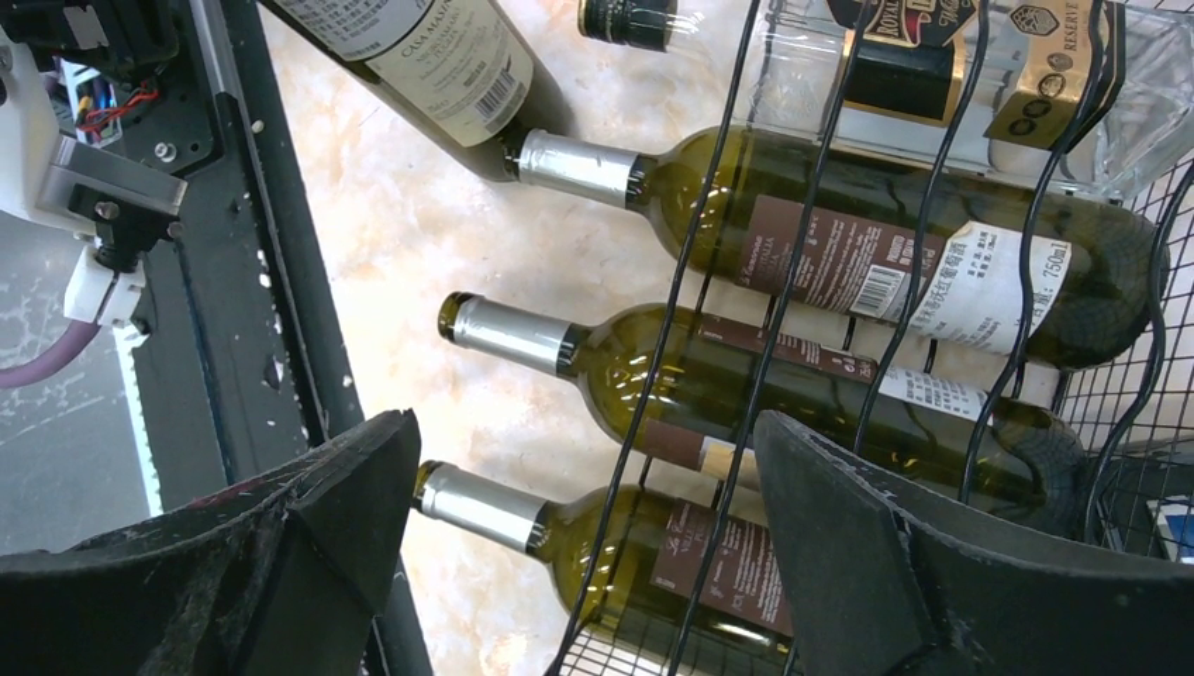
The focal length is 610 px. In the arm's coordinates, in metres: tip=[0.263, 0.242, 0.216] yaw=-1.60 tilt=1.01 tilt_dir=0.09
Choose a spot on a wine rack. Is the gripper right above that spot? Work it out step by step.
Wine rack: at (1100, 390)
Where the gripper would land: (630, 423)
Offset right in the image: about 0.225 m
Offset up in the image: about 0.016 m
Image right, in the arm's axes = (cos(yaw), sin(yaw)) = (cos(-1.60), sin(-1.60)) = (-0.029, -1.000)
Image up, in the arm's axes = (-sin(yaw), cos(yaw)) = (1.000, -0.029)
Move = offset right * image right + offset up * image up = 0.225 * (-0.029, -1.000) + 0.016 * (1.000, -0.029) = (0.009, -0.225) m
Goal = tip + move = (0.263, 0.242) + (0.009, -0.225) = (0.272, 0.017) m
Distance to move = sqrt(0.009^2 + (-0.225)^2) = 0.225 m
Lined up (within 0.02 m)? 0.225 >= 0.02, so no
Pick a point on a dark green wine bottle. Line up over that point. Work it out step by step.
Dark green wine bottle: at (599, 355)
Where the gripper would land: (630, 423)
Offset right in the image: about -0.020 m
Offset up in the image: about 0.032 m
Image right, in the arm's axes = (cos(yaw), sin(yaw)) = (cos(-1.60), sin(-1.60)) = (-0.029, -1.000)
Image up, in the arm's axes = (-sin(yaw), cos(yaw)) = (1.000, -0.029)
Move = offset right * image right + offset up * image up = -0.020 * (-0.029, -1.000) + 0.032 * (1.000, -0.029) = (0.033, 0.019) m
Goal = tip + move = (0.263, 0.242) + (0.033, 0.019) = (0.296, 0.261) m
Distance to move = sqrt(0.033^2 + 0.019^2) = 0.038 m
Lined up before the move (within 0.02 m)? 0.038 >= 0.02, so no
